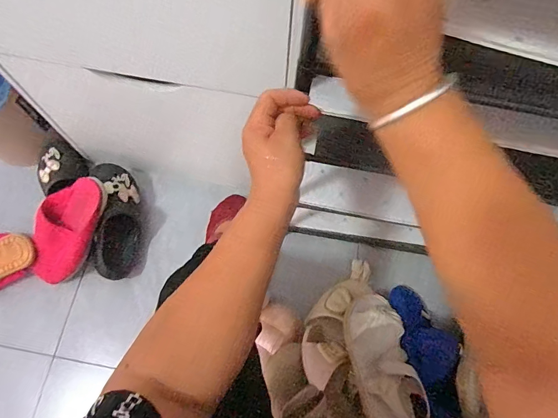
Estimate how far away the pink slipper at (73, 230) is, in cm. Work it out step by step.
Opposite edges: (86, 176), (48, 283)
True span parallel to the image plane ≈ 24.0 cm
Apparent span = √((86 - 48)² + (283 - 176)²) = 114 px
Focal length ≈ 380 px
Depth = focal length × true span / apparent span = 380 × 24.0 / 114 = 80.0 cm
